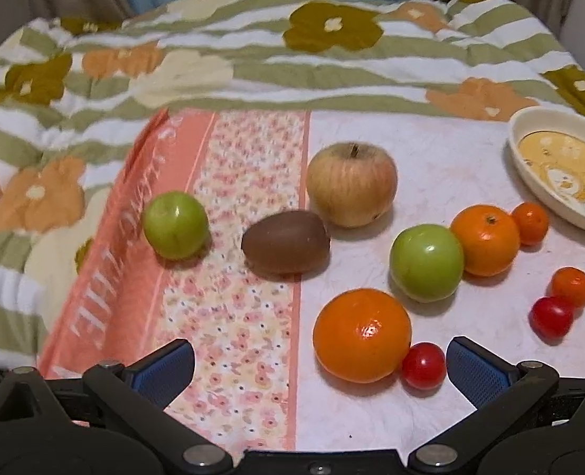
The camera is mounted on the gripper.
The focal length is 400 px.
Which of point (474, 25) and point (304, 350) is at the greater distance from the camera? Point (474, 25)
Estimate the real-world distance between point (313, 7) and point (426, 211). Report lengths in m. About 0.904 m
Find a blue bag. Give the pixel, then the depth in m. Not in frame
At which pixel can you see a small red tomato, and how far away, in m? (423, 365), 0.223 m
